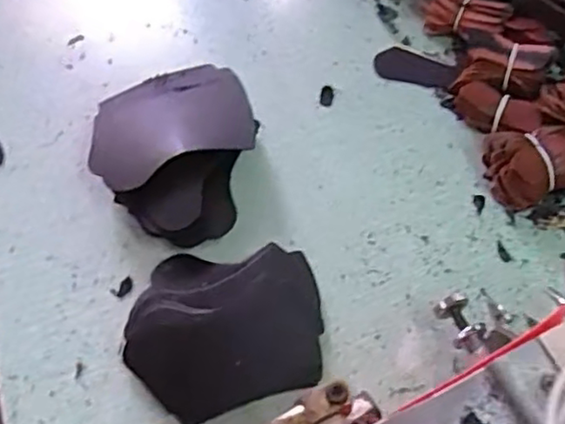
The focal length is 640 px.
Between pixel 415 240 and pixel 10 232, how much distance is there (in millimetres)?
299

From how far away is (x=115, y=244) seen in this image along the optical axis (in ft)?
1.63

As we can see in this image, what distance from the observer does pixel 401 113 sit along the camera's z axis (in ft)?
1.79

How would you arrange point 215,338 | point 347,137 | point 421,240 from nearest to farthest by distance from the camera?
point 215,338, point 421,240, point 347,137

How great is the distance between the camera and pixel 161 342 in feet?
1.46

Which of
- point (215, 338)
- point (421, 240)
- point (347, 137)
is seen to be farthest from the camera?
point (347, 137)

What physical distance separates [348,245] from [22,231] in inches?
9.41

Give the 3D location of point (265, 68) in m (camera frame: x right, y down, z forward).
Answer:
(-0.013, -0.129, 0.582)

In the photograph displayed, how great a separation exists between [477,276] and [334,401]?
0.21 m

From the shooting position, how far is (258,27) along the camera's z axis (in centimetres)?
60.4

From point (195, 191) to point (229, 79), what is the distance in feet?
0.34

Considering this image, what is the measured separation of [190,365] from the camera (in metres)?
0.43

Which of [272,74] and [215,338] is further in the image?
[272,74]

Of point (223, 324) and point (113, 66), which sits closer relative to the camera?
point (223, 324)

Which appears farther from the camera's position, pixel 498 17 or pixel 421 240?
pixel 498 17

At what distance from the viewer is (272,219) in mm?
498

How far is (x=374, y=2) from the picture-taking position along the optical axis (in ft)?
2.00

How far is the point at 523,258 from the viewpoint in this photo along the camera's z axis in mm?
467

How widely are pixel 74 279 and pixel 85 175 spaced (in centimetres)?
8.8

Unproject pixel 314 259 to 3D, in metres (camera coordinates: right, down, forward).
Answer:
(0.025, 0.036, 0.480)

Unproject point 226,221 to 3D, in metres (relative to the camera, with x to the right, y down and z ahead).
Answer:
(-0.039, 0.007, 0.481)

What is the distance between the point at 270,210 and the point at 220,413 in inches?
6.14

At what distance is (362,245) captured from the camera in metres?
0.48
